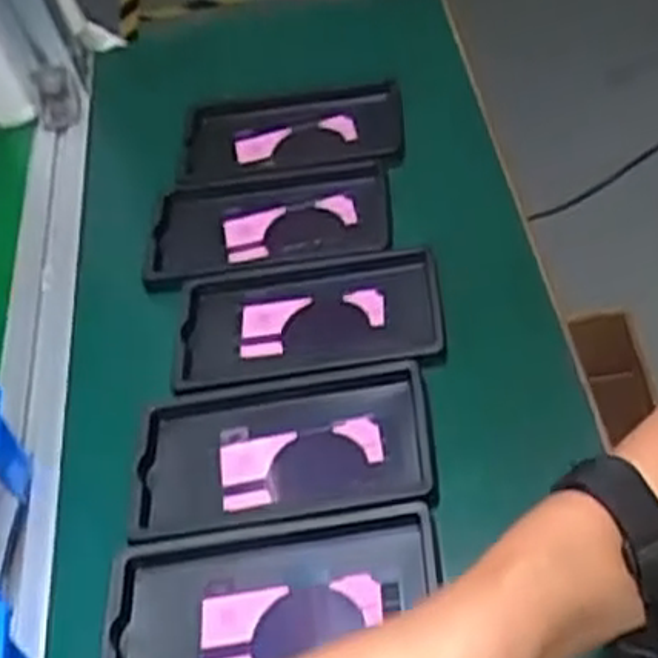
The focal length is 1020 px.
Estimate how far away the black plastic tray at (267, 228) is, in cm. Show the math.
Opposite edges: (150, 244), (390, 203)
Actual span ≈ 16.6 cm
Apparent span = √((390 − 150)² + (244 − 203)²) = 243 px
Distance = focal length × actual span ÷ apparent span = 1020 × 16.6 ÷ 243 = 69.7 cm
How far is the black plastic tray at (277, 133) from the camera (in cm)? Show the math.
Opposite edges: (183, 148), (403, 120)
Actual span ≈ 16.6 cm
Apparent span = √((403 − 183)² + (148 − 120)²) = 222 px
Distance = focal length × actual span ÷ apparent span = 1020 × 16.6 ÷ 222 = 76.3 cm
